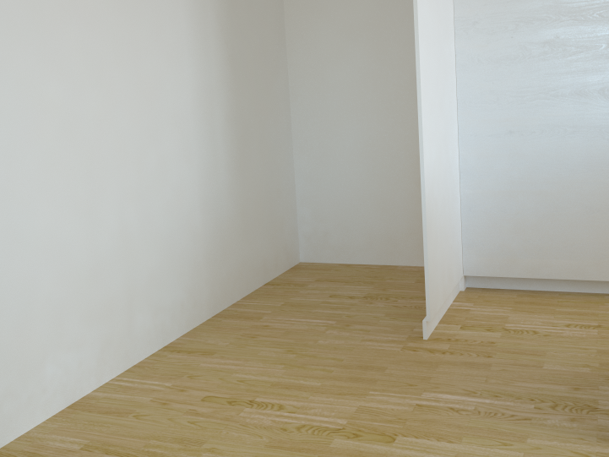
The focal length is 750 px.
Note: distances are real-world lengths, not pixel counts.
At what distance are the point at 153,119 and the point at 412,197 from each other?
87.8 inches

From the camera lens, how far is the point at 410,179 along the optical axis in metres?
5.43

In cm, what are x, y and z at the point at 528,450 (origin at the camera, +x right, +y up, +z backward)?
(79, -79, -275)

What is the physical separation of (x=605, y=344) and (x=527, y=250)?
978 mm

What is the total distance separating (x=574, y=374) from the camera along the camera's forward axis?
11.2 feet

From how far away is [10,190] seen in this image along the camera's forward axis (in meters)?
2.96

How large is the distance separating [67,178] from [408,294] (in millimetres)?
2386

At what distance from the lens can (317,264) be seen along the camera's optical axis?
18.9 feet

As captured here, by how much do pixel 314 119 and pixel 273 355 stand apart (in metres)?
2.30

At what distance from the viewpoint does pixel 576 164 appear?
443cm

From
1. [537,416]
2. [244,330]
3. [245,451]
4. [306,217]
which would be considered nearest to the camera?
[245,451]

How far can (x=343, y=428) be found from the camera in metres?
2.99

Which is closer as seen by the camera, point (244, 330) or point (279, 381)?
point (279, 381)

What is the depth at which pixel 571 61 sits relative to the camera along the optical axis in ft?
14.2

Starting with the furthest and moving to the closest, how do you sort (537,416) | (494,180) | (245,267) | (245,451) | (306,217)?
(306,217) > (245,267) > (494,180) > (537,416) > (245,451)

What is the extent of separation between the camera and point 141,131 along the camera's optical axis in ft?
12.5

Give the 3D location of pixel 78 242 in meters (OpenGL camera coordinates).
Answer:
(-1.03, -0.07, -3.37)

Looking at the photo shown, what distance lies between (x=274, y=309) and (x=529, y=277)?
61.7 inches

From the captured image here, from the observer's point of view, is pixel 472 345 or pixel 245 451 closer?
pixel 245 451

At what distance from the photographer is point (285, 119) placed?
220 inches

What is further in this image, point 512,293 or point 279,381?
point 512,293

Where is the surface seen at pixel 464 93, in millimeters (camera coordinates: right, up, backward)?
(977, 825, -4579)

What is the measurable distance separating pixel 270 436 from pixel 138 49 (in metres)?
2.05
